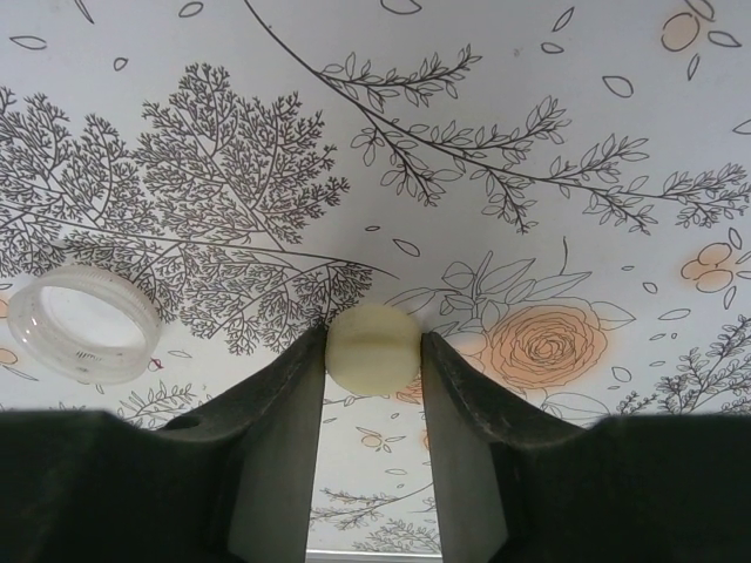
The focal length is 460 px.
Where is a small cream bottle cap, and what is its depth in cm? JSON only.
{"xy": [372, 346], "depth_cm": 13.7}
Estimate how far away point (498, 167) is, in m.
0.114
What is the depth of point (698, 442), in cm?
3.3
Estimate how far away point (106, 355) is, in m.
0.153
